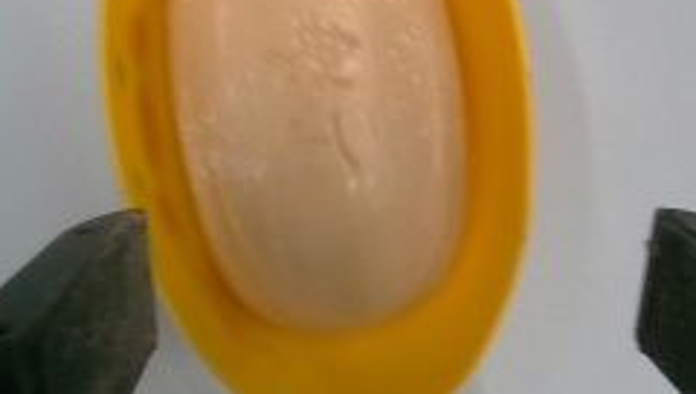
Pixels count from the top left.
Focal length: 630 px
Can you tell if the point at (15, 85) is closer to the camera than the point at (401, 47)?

no

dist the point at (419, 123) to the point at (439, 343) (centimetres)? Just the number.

4.6

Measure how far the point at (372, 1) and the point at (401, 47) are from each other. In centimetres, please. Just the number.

1.0

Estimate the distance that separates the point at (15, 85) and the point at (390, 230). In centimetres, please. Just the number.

10.4

